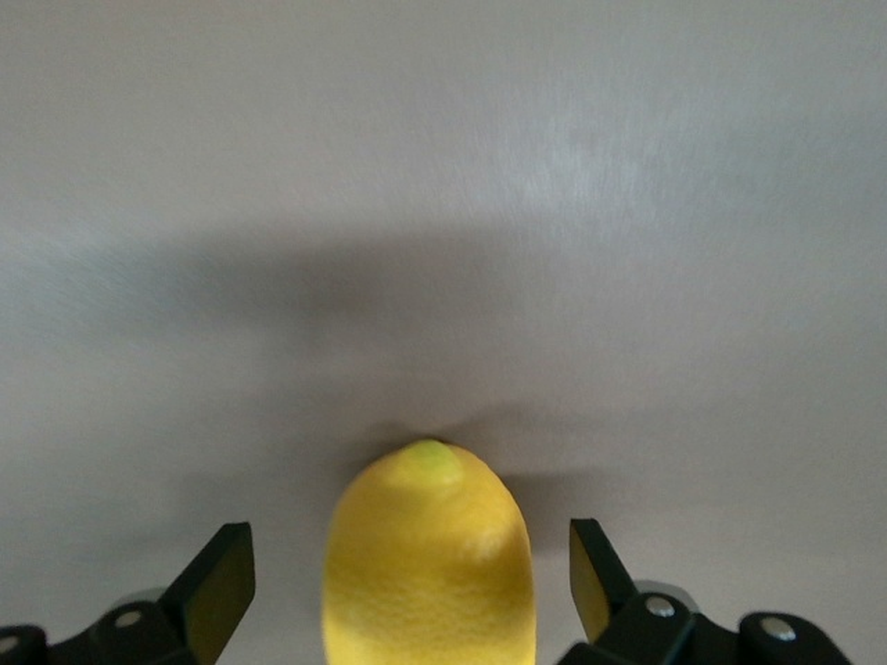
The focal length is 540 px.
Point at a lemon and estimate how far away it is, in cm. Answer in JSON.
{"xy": [426, 568], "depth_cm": 13.3}
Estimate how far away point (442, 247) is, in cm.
16.6
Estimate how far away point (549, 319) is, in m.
0.170
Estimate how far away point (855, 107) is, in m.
0.158
